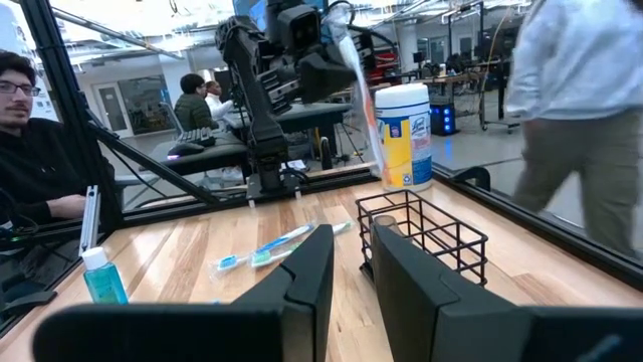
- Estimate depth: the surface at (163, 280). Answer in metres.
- 0.49 m
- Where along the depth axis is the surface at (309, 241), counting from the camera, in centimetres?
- 9 cm
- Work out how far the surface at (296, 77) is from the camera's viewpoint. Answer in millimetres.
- 444 mm
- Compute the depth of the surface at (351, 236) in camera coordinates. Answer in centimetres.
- 54 cm
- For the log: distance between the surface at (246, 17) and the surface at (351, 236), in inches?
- 19 in
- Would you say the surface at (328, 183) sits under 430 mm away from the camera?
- no
